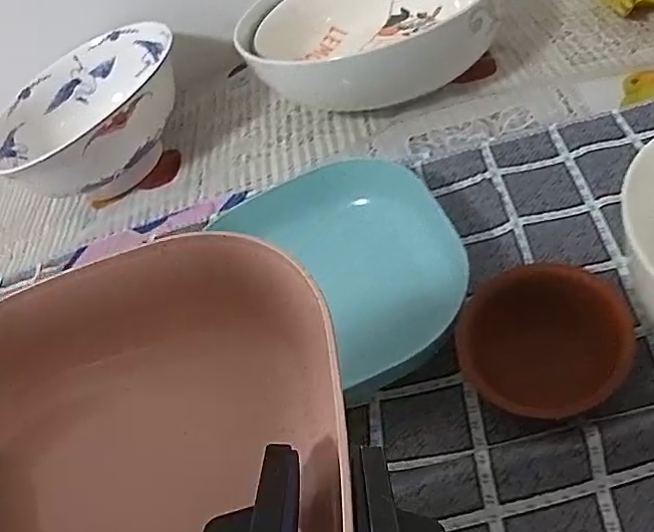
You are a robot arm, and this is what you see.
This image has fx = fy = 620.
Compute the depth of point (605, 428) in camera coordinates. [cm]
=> approx. 21.0 cm
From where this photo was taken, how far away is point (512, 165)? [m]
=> approx. 0.333 m
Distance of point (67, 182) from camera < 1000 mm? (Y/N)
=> Y
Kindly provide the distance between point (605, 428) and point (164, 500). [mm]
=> approx. 161 mm
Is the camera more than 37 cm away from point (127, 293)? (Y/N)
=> N
